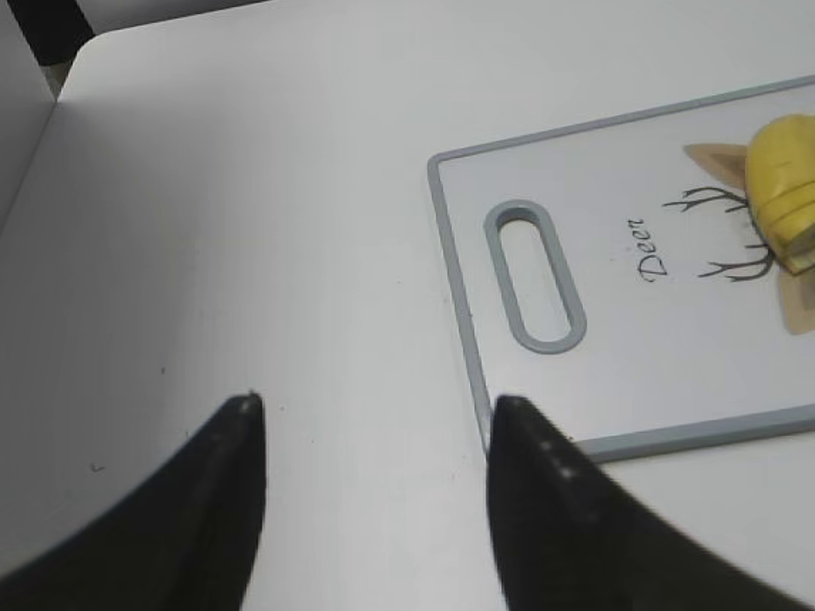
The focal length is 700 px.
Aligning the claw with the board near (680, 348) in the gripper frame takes 154mm to the right and 90mm down.
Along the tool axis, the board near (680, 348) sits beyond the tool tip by 213mm.
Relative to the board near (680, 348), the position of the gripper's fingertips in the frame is lower.
